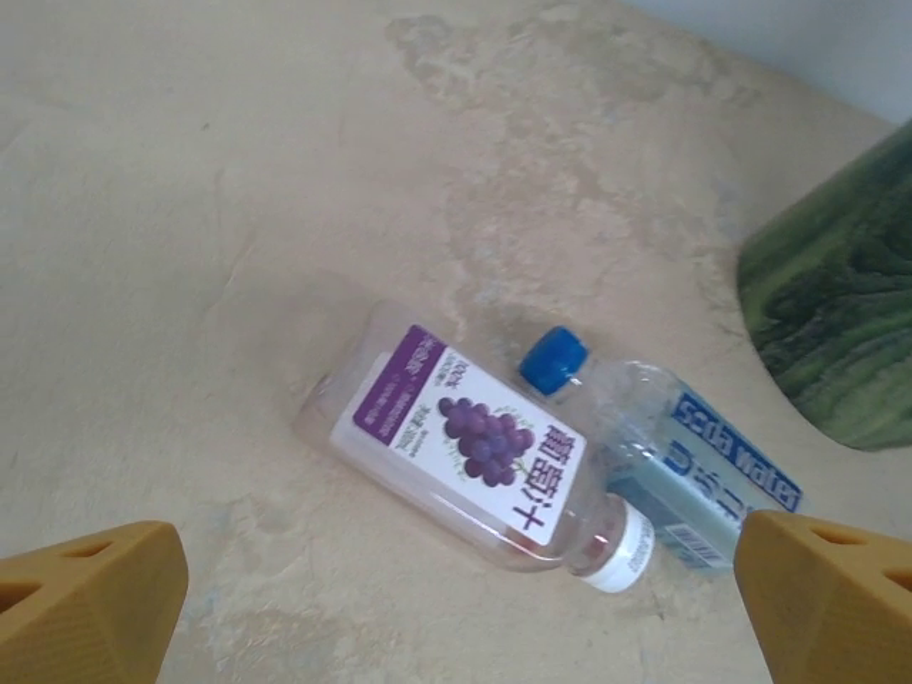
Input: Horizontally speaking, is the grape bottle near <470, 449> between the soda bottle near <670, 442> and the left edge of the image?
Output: Yes.
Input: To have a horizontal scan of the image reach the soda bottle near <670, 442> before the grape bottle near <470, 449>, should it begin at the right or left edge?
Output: Right.
